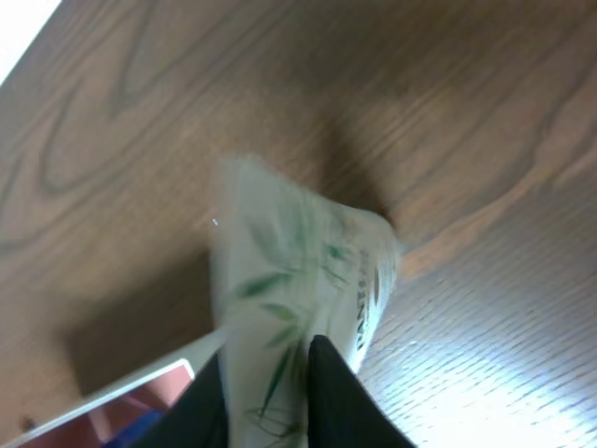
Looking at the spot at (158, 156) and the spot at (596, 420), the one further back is the spot at (158, 156).
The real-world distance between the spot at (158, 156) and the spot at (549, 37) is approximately 26.3 cm.
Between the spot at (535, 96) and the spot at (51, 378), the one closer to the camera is the spot at (535, 96).
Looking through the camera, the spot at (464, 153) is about 24.6 cm away.
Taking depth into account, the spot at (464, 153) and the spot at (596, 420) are 16.7 cm apart.
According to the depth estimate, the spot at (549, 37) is 23.1 cm from the camera.
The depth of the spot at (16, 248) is 35.3 cm.
